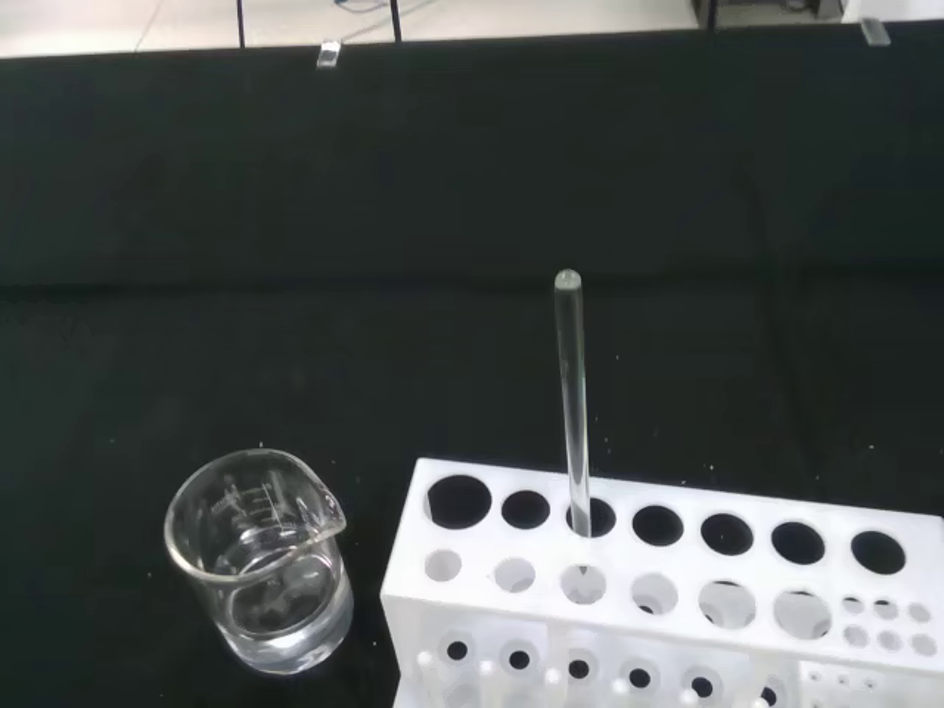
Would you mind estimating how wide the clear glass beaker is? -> Approximately 7.1 cm.
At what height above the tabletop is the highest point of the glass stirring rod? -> Approximately 24.7 cm.
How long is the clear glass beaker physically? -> Approximately 11.1 cm.
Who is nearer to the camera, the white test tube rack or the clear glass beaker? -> The white test tube rack.
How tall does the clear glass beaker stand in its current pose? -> Approximately 9.8 cm.
